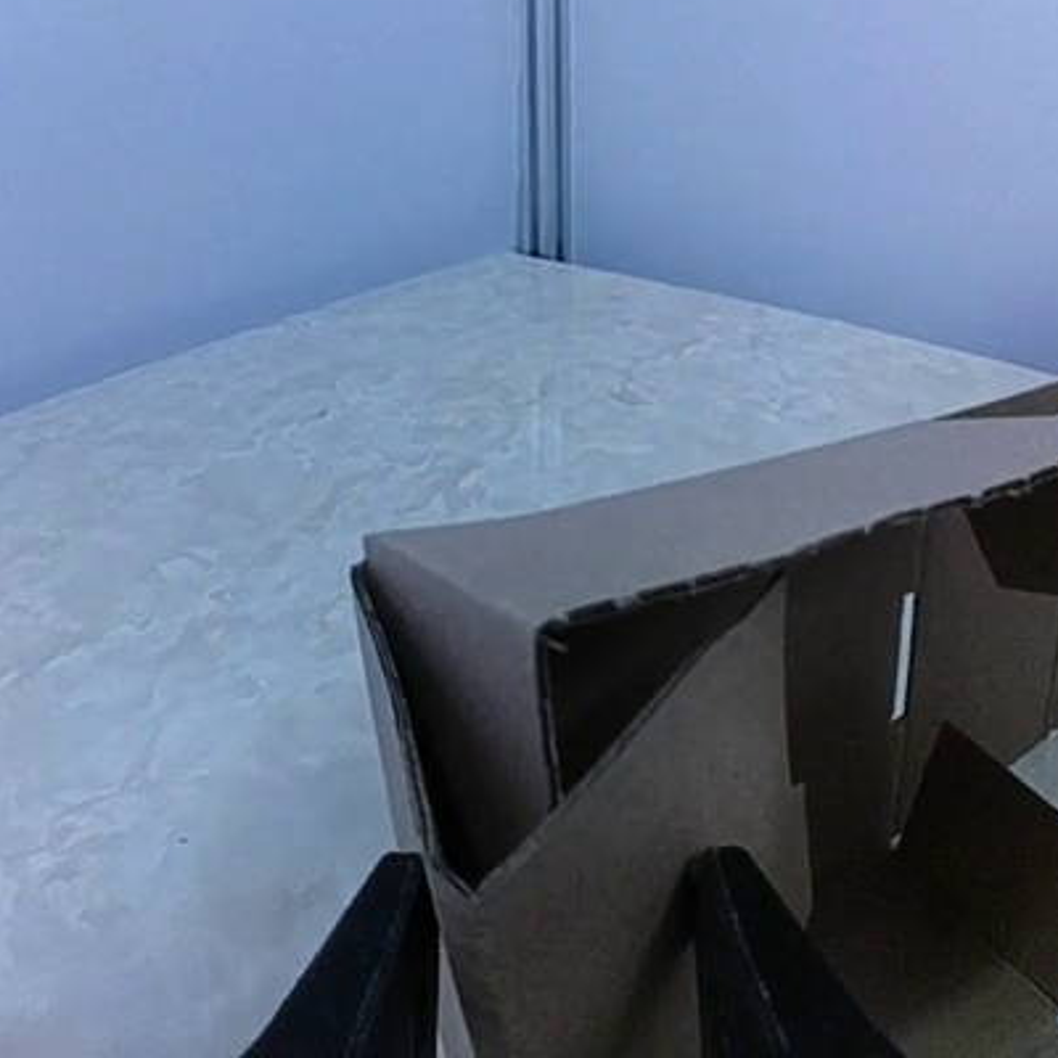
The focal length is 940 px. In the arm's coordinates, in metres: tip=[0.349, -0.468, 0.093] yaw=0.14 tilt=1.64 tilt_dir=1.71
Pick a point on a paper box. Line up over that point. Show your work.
Paper box: pixel (726, 659)
Spot straight below the gripper: (562, 886)
Offset right in the image ≈ 0.018 m
Offset up in the image ≈ 0.012 m
Image right, in the arm's axes = (cos(yaw), sin(yaw)) = (cos(0.14), sin(0.14)) = (0.990, 0.140)
Image up, in the arm's axes = (-sin(yaw), cos(yaw)) = (-0.140, 0.990)
Move = offset right × image right + offset up × image up = 0.018 × (0.990, 0.140) + 0.012 × (-0.140, 0.990) = (0.016, 0.014) m
New position = tip + move = (0.349, -0.468) + (0.016, 0.014) = (0.365, -0.454) m
Distance to move = √(0.016² + 0.014²) = 0.021 m
Already lined up (within 0.02 m)? 0.021 ≥ 0.02, so no
